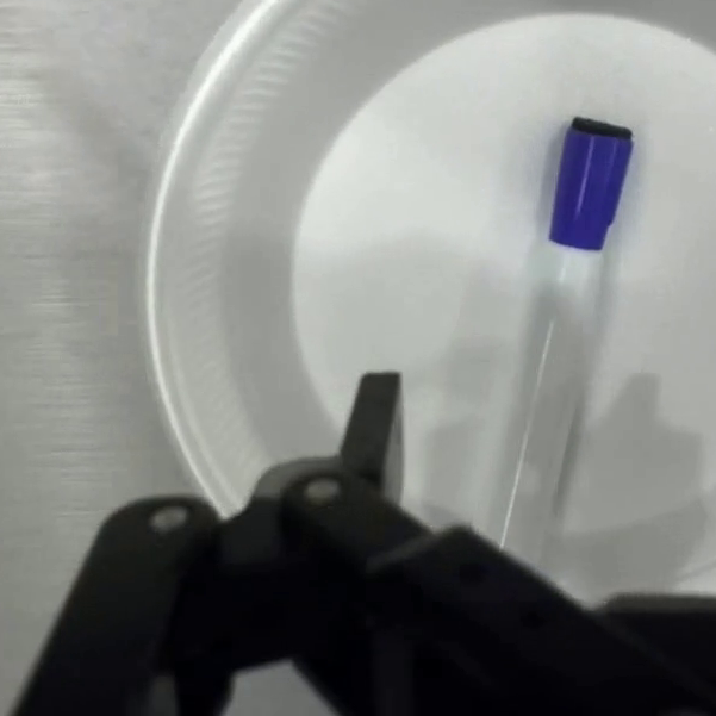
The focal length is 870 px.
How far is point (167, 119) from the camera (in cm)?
23.1
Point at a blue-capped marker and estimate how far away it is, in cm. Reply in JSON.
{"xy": [596, 148], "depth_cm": 22.2}
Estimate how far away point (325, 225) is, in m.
0.239
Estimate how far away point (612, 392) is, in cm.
25.9
